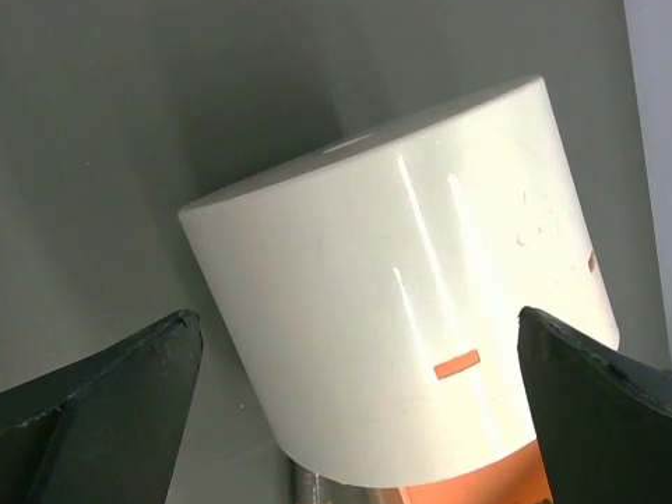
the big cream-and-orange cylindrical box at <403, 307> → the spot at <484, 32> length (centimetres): 45.4
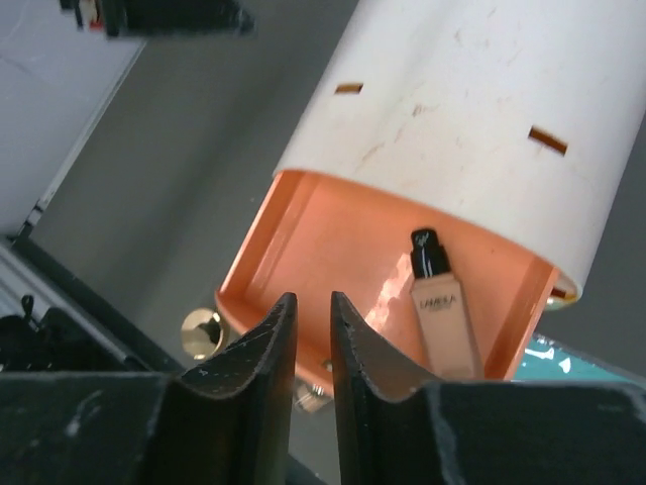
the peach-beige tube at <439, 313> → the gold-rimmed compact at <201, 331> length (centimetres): 30.5
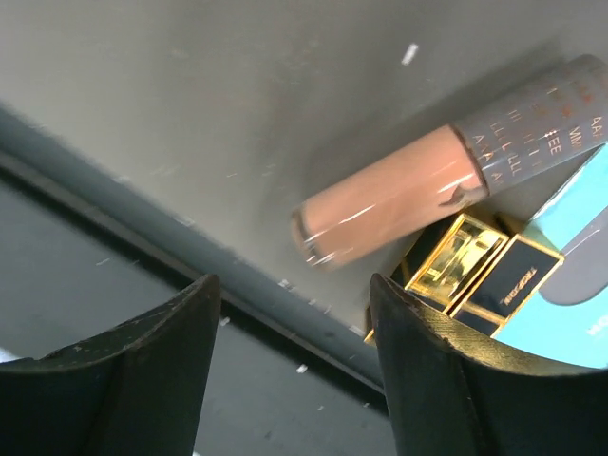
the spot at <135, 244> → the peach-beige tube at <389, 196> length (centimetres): 14.2
